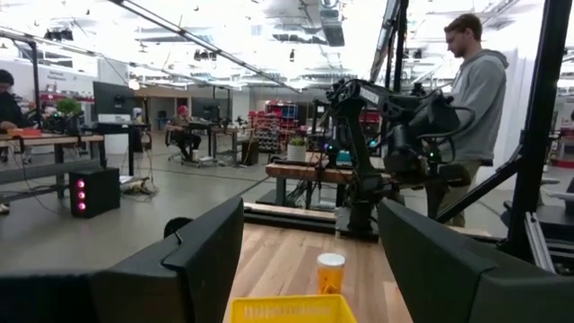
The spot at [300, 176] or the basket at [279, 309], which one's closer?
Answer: the basket at [279, 309]
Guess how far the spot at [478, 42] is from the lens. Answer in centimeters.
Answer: 163.1 cm
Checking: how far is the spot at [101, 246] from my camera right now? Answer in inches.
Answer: 95.3 in
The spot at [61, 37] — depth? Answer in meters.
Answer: 4.434 m
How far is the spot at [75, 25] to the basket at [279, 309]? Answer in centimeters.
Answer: 581.6 cm
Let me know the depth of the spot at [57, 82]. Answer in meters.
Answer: 4.117 m
